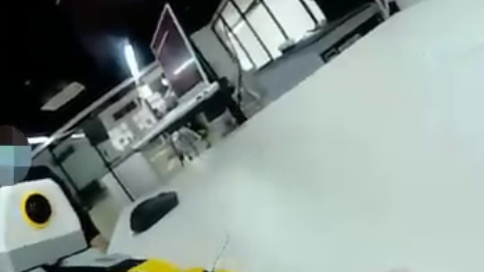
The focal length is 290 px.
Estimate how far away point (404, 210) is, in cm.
15.4
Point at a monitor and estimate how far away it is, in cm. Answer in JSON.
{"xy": [172, 46], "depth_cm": 82.3}
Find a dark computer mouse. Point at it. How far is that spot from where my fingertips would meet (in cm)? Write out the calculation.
Where the fingertips would meet: at (223, 254), depth: about 12.8 cm
Dark computer mouse: at (153, 208), depth: about 49.0 cm
Forward = object depth - fingertip depth = 49.0 - 12.8 = 36.2 cm
Right of the fingertips: about -9.1 cm
Down from the fingertips: about 7.2 cm
Straight-line distance = sqrt(forward^2 + right^2 + down^2) = sqrt(36.2^2 + (-9.1)^2 + 7.2^2) = 38.0 cm
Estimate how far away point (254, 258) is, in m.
0.222
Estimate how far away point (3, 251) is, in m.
0.130
